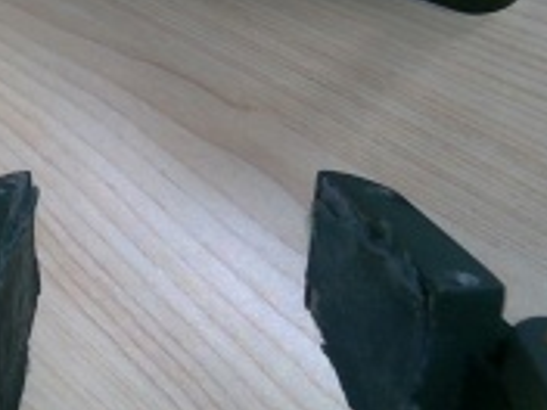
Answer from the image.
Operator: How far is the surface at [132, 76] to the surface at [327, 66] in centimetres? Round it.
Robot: Approximately 7 centimetres.
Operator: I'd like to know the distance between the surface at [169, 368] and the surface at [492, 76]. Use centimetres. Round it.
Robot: Approximately 13 centimetres.
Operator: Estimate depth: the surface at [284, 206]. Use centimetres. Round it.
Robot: Approximately 20 centimetres.
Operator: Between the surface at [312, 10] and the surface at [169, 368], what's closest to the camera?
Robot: The surface at [169, 368].
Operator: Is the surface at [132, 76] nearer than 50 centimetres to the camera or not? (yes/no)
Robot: Yes.
